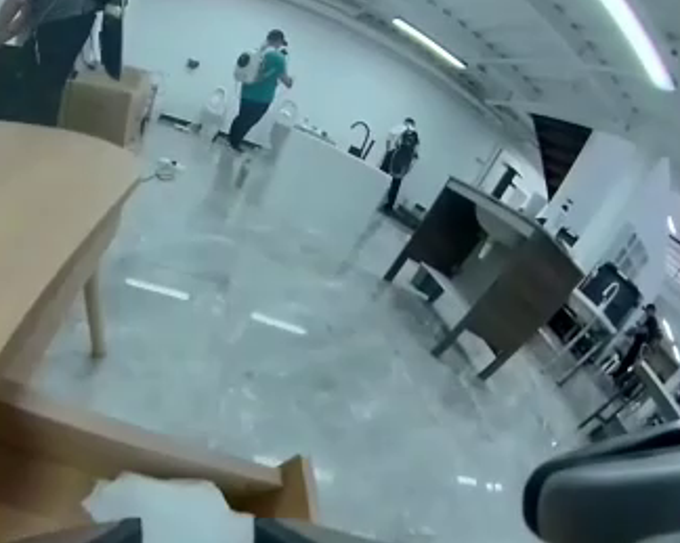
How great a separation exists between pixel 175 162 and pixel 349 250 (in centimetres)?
143.3

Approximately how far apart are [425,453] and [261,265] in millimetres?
984

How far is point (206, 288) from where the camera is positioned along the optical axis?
101.9 cm

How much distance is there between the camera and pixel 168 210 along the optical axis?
4.757 ft

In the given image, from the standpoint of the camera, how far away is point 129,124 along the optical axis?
2169 mm

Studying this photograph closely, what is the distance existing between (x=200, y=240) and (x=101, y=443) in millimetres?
1303

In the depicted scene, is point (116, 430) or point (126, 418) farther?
point (126, 418)

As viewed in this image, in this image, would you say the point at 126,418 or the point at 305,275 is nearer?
the point at 126,418

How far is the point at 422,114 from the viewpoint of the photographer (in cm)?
550.6

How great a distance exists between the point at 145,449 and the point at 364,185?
231.4 cm

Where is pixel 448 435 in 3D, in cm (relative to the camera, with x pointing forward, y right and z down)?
(112.2, 43.2, 56.2)

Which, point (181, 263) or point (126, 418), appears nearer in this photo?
point (126, 418)

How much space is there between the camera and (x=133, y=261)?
93.0 centimetres

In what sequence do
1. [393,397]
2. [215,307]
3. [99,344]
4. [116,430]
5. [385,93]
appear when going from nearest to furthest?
[116,430] → [99,344] → [215,307] → [393,397] → [385,93]

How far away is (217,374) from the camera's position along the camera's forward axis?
2.338 ft

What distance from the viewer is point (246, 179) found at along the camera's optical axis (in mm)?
2694

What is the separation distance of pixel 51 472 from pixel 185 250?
1159 mm

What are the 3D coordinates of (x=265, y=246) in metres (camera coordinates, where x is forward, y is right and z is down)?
(1.640, -0.368, -0.137)

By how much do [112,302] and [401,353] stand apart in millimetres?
1184

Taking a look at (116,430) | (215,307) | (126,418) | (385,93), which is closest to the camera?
(116,430)

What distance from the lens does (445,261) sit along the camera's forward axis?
2.234 metres

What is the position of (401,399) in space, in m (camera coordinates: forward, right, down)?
(1.128, 0.241, 0.438)

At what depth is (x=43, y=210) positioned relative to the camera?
0.597 feet
